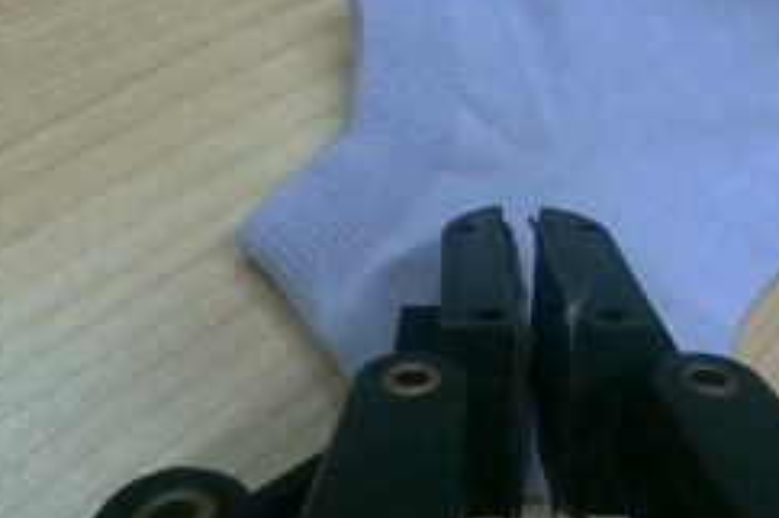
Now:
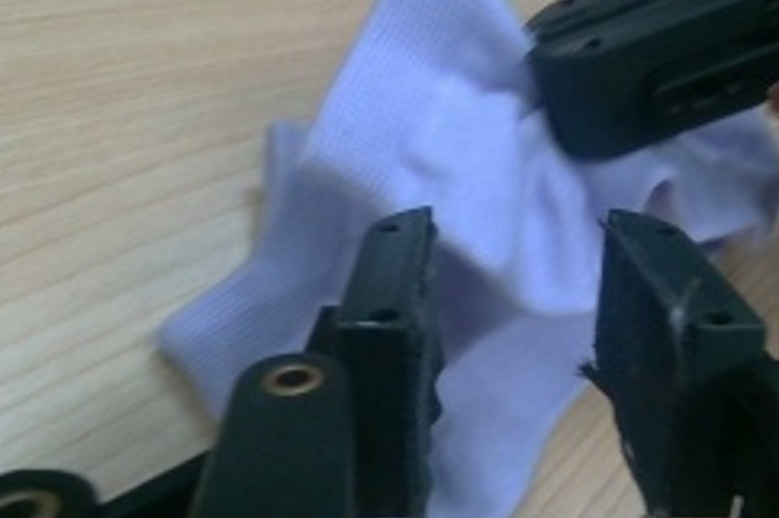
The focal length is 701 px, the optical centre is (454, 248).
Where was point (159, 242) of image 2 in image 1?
[230, 127]
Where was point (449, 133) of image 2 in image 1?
moved
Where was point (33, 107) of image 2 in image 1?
out of view
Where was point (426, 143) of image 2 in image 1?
moved
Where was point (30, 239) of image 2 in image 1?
[82, 137]
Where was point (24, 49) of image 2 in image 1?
out of view
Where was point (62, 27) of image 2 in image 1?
out of view
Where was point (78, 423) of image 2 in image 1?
[155, 346]
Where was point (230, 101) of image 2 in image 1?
out of view
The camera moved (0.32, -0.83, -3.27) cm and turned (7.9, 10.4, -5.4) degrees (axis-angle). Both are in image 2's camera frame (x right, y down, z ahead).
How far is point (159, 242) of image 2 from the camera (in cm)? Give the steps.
In image 1: (230, 127)
Lens distortion: small
Without the rotation = (230, 127) rotated by (-7.9, -10.4, 5.4) degrees = (94, 192)
Shift in x = 94 - 159 = -65 px
Pixels from centre = 94 - 454 = -360 px
Depth = (focal length * move right - pixels from centre * move ahead) / shift = (701 * 0.32 - (-360) * (-3.27)) / (-65) = (224.32 - 1177.2) / (-65) = -952.88 / (-65) = 14.7 cm
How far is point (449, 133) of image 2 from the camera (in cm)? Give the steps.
In image 1: it moved, so can't triangulate
Estimated depth ~ 11.7 cm
